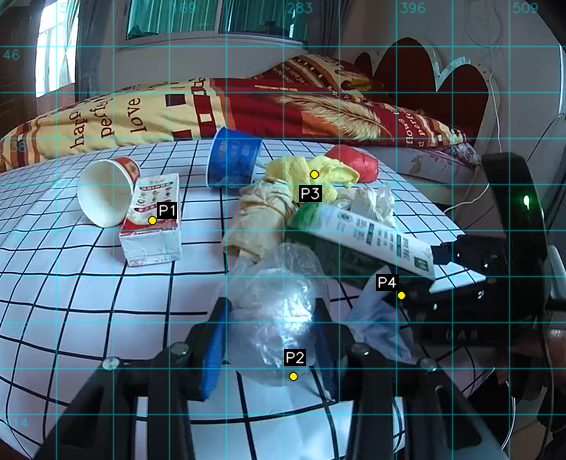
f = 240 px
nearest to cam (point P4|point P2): Point P2.
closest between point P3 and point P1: Point P1.
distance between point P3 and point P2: 209 mm.
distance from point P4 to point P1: 204 mm.
